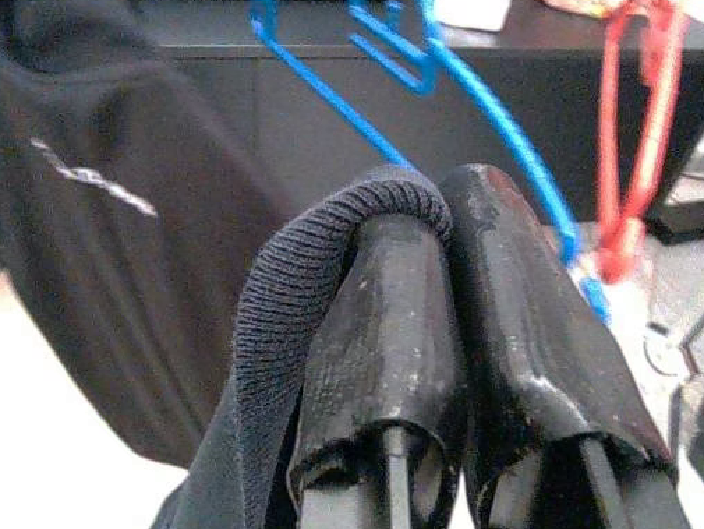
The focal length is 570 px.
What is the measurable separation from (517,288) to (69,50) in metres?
0.258

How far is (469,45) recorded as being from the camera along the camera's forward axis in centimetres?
76.6

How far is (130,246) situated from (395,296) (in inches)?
11.68

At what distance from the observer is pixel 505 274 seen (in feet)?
0.221

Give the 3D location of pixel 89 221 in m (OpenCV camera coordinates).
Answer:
(-0.159, -0.027, 0.344)

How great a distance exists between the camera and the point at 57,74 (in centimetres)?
26.1

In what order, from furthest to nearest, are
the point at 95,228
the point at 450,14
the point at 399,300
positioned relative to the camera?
the point at 450,14 > the point at 95,228 > the point at 399,300

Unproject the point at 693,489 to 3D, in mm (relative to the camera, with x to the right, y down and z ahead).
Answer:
(565, 370, 940)

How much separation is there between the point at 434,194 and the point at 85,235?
13.06 inches

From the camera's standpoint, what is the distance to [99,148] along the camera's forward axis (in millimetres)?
278

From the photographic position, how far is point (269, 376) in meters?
0.094

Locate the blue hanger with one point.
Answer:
(370,18)

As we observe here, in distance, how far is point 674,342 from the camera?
0.698 meters

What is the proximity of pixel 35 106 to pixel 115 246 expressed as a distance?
0.093 meters

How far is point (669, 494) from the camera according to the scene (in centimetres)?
6.3

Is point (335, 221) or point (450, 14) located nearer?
point (335, 221)

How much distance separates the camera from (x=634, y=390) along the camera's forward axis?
0.062 m

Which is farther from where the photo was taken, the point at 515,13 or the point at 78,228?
the point at 515,13
